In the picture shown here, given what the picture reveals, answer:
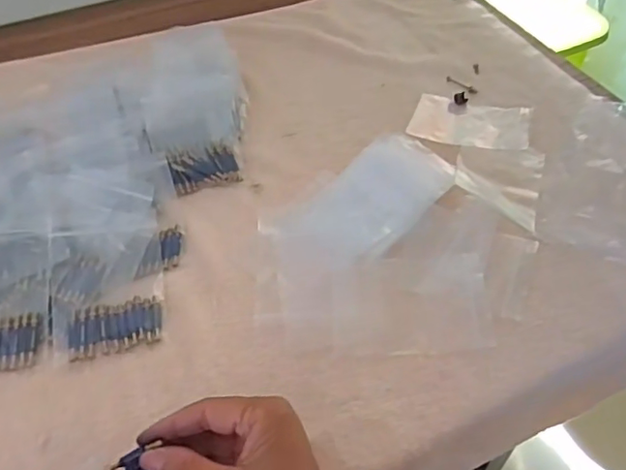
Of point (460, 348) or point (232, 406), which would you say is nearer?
point (232, 406)

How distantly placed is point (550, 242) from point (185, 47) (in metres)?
0.430

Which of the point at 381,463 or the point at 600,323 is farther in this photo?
the point at 600,323

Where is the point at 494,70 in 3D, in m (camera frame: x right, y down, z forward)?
(0.209, -0.189, 0.642)

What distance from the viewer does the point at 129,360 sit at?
434 mm

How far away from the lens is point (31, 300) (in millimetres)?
456

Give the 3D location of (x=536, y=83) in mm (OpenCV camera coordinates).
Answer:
(249, -169, 619)

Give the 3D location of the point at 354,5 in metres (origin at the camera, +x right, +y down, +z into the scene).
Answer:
(0.054, -0.298, 0.742)

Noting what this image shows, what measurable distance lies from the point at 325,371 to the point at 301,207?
0.497ft

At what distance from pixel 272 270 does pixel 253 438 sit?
0.168 meters

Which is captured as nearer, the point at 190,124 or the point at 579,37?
the point at 190,124

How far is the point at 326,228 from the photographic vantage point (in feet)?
1.594

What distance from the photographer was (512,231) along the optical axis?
480mm

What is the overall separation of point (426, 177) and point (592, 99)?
0.680 feet

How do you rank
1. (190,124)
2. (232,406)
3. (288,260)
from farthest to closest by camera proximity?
(190,124) > (288,260) > (232,406)

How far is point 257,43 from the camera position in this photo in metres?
0.660

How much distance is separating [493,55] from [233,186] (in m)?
0.353

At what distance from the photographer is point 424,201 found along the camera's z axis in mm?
487

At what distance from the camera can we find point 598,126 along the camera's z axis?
52.3cm

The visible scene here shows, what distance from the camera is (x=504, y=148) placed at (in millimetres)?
537

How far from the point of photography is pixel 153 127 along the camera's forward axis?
0.564 m

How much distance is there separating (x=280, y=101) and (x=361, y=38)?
0.145 m

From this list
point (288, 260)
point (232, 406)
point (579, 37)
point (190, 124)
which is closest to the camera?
point (232, 406)
